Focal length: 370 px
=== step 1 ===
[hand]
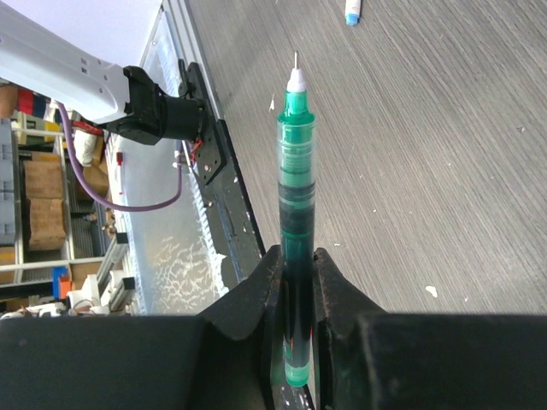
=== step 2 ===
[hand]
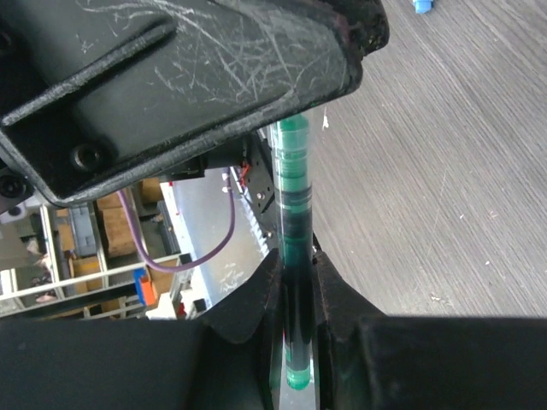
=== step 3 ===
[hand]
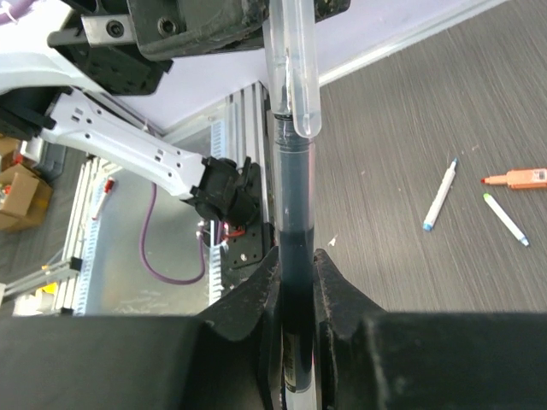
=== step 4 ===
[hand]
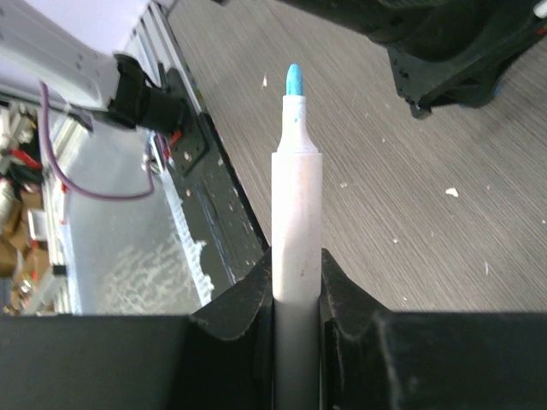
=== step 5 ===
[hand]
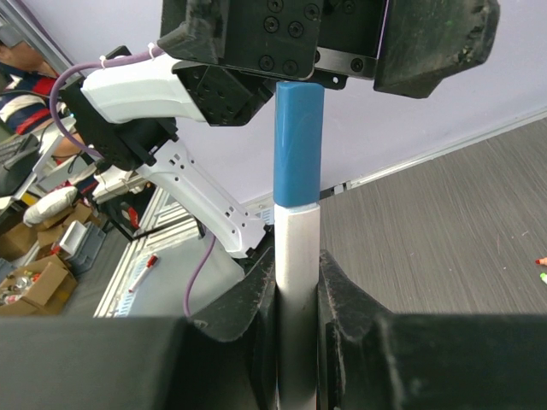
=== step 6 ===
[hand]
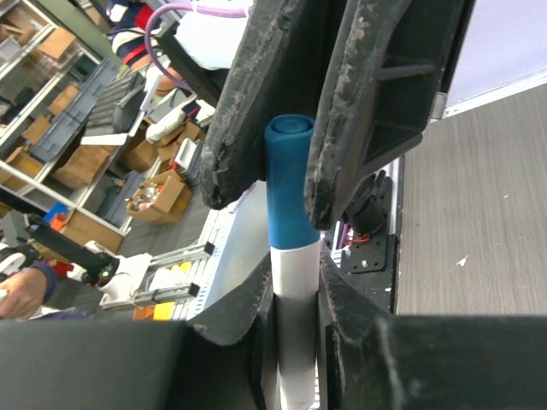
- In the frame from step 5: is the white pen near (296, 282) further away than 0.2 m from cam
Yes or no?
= no
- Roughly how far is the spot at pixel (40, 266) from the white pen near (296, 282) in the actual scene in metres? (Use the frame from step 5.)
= 3.27
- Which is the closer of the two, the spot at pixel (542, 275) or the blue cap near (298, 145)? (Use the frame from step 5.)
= blue cap near (298, 145)
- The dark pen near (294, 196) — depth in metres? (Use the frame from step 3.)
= 0.09
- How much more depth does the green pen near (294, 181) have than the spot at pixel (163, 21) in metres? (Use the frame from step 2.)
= 0.02
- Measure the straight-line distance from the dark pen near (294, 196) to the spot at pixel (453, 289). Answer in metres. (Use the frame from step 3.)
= 0.43
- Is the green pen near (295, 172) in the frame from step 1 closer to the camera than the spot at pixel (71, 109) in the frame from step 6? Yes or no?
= yes
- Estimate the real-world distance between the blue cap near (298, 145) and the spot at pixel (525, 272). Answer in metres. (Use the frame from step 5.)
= 0.52
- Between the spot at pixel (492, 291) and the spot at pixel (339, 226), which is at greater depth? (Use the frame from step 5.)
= spot at pixel (339, 226)
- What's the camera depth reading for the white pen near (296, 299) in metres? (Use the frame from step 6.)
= 0.10
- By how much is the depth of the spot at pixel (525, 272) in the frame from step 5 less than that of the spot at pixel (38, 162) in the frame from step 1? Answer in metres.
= 3.43
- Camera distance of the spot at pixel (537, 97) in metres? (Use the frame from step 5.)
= 0.71
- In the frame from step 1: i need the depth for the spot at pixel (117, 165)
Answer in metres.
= 0.97
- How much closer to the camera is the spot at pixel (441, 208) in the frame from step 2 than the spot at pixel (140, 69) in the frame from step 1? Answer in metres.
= 0.25
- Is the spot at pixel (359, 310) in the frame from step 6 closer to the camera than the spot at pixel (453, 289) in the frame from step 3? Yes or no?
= yes
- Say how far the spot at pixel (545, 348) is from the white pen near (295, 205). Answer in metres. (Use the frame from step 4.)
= 0.06
